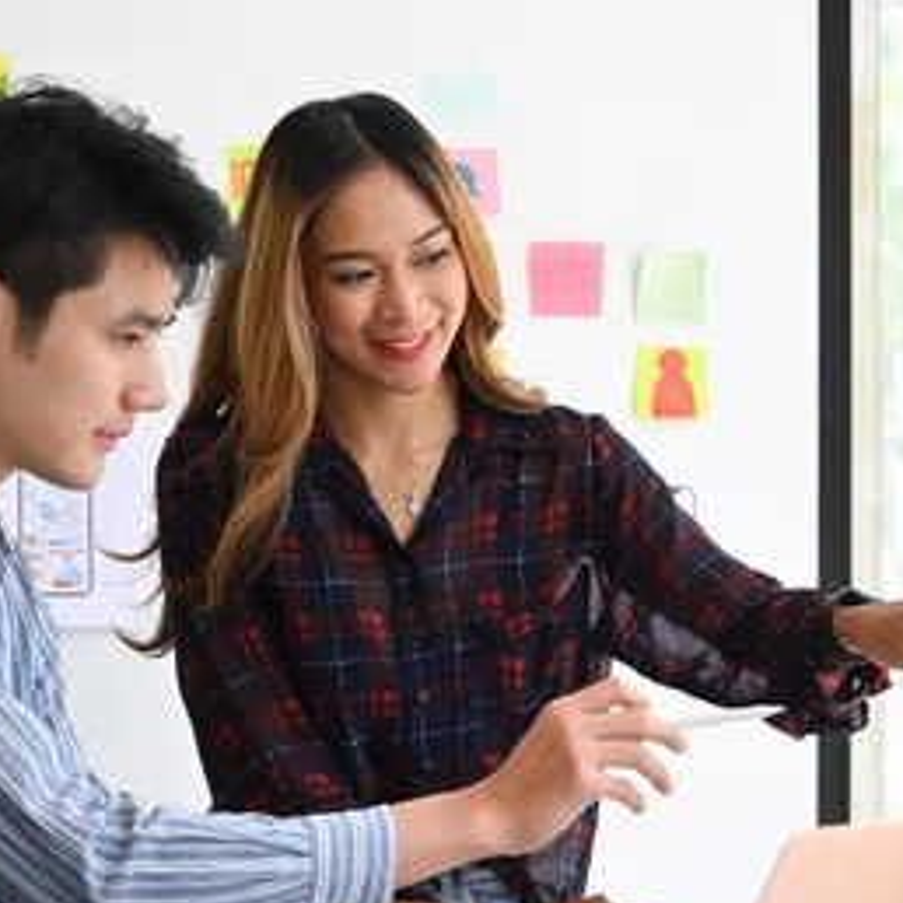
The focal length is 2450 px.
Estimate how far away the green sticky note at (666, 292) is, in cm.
347.5
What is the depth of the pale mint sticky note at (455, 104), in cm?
339.1
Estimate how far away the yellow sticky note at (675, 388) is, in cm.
347.9
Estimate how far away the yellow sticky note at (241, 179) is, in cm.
326.8
